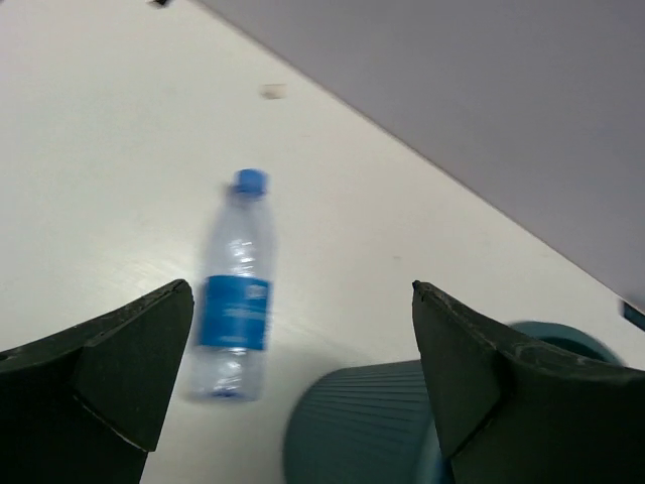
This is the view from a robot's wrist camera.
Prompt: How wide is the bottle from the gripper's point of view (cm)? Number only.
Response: 6.0

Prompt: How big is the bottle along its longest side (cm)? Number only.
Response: 21.8

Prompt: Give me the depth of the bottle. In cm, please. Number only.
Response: 34.7

